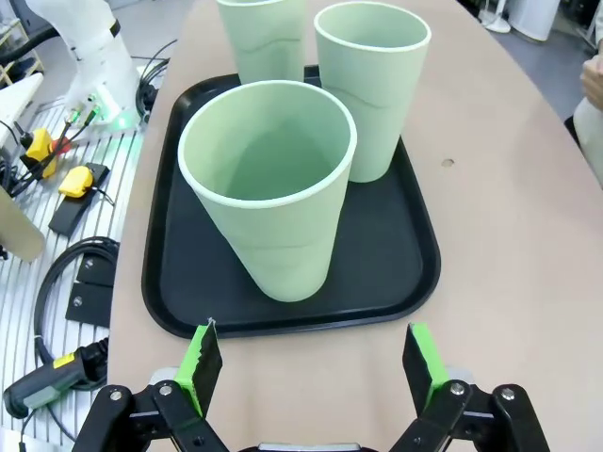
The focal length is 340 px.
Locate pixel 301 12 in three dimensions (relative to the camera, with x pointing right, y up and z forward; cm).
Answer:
(-0.2, 20.5, 26.3)

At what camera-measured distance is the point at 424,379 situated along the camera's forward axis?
0.339ft

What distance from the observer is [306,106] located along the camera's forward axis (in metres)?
0.183

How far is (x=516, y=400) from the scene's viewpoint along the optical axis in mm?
80

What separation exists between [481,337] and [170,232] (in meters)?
0.306

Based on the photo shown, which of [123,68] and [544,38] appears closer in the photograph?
[123,68]

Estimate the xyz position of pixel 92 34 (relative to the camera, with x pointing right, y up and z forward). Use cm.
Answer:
(-38.7, 37.3, 45.9)

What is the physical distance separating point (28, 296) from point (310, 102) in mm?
574

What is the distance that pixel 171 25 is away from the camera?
227.2 cm

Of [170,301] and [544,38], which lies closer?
[170,301]

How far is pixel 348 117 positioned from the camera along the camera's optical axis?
0.162 meters

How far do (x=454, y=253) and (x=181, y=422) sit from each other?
0.282 meters

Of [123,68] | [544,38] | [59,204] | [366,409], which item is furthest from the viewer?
[544,38]

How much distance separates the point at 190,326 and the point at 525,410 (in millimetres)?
253

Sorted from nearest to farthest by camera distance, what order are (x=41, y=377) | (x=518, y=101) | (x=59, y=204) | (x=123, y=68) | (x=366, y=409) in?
(x=366, y=409) → (x=41, y=377) → (x=518, y=101) → (x=59, y=204) → (x=123, y=68)

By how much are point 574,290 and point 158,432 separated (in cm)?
37.2

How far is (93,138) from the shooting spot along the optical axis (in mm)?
602

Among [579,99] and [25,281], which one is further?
[579,99]

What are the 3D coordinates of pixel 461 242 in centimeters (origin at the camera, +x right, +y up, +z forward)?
(15.1, -0.5, 30.3)

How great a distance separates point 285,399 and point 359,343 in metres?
0.074

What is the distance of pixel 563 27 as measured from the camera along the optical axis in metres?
2.343

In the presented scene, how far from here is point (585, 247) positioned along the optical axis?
0.291 m

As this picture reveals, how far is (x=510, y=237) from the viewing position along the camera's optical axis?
0.990ft
